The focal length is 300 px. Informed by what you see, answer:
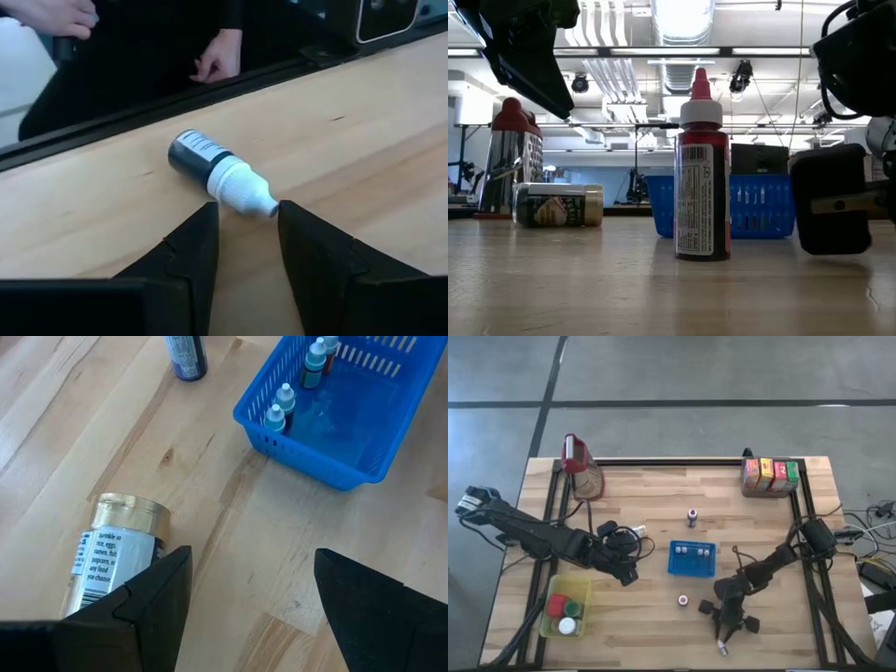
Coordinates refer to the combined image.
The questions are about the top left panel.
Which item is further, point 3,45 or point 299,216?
point 3,45

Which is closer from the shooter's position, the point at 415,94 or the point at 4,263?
the point at 4,263

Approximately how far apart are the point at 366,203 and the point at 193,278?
0.261ft

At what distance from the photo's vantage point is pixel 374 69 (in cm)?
17.5

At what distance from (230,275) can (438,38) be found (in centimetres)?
20.5

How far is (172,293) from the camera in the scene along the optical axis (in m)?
0.047

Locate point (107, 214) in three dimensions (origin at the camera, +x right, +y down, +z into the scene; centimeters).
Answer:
(-4.6, 1.8, 12.1)

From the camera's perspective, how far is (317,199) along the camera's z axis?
0.117m

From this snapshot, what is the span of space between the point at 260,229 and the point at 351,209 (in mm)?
35

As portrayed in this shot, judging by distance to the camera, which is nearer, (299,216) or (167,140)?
(299,216)

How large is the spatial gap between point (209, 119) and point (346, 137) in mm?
67

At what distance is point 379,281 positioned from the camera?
54 mm

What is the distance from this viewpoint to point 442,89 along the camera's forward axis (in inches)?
6.22

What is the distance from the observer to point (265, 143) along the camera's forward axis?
141 millimetres

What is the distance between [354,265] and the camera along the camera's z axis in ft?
0.206

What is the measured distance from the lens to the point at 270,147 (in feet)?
0.455

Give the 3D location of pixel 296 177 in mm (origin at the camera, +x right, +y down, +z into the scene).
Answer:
(30, 4, 125)
